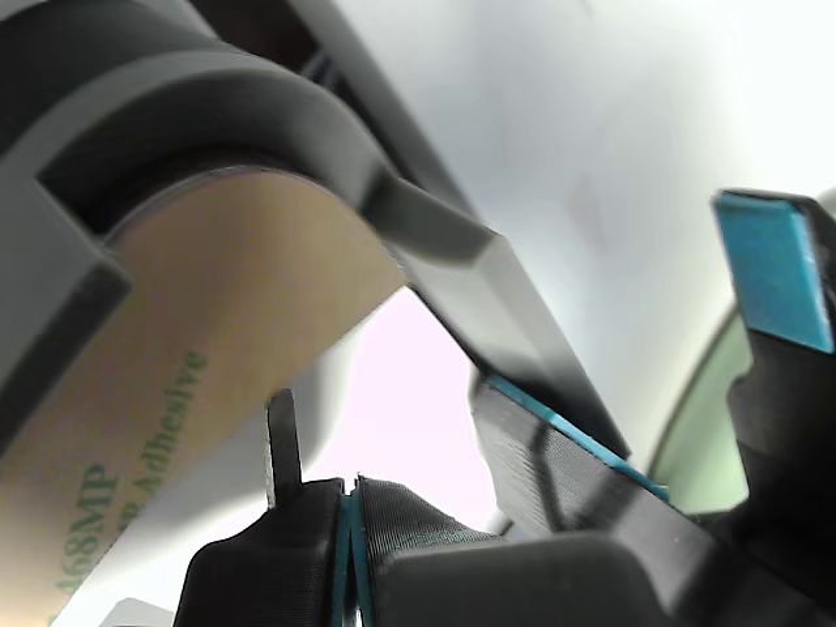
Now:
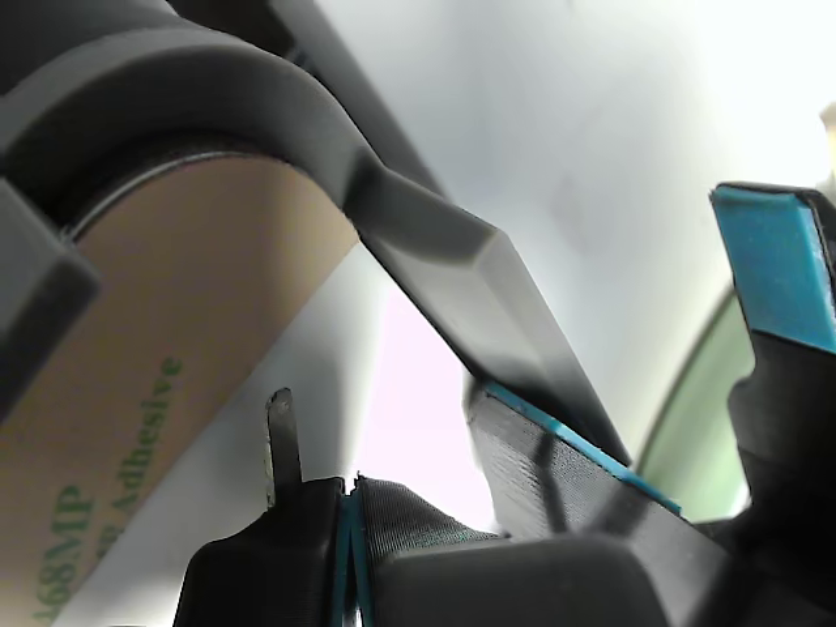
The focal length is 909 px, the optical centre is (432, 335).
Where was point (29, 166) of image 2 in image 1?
[67, 175]
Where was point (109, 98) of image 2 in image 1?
[141, 114]
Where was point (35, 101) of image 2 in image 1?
[74, 115]
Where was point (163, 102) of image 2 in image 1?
[192, 118]
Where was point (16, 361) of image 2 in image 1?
[56, 355]
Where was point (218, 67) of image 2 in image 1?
[243, 86]
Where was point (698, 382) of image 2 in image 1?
[712, 378]
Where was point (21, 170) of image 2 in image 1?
[60, 179]
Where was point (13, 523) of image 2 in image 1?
[44, 498]
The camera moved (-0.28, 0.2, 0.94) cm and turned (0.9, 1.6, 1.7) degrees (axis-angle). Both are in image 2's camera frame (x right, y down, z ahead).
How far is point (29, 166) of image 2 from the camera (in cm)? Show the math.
In image 1: (67, 175)
Lens distortion: too large to triangulate
Depth by eye ≈ 8.1 cm
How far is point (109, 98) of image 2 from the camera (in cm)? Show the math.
In image 1: (141, 114)
Lens distortion: too large to triangulate
Depth by eye ≈ 8.5 cm
